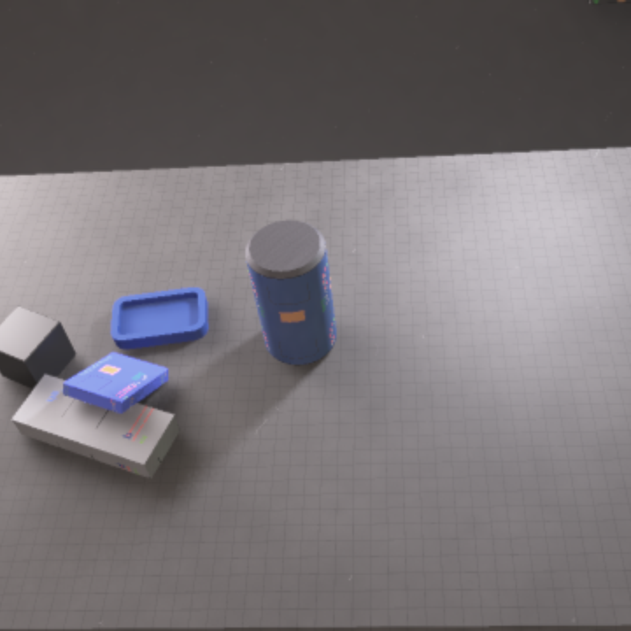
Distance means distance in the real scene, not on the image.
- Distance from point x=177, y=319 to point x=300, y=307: 16 centimeters
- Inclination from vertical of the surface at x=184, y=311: 90 deg
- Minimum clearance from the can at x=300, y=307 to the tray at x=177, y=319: 6 centimeters
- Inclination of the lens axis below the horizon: 49 deg
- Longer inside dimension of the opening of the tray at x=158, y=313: 8 centimeters
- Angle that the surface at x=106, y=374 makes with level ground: 29 deg
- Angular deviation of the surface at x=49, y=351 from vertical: 0 deg
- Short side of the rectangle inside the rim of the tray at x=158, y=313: 4 centimeters
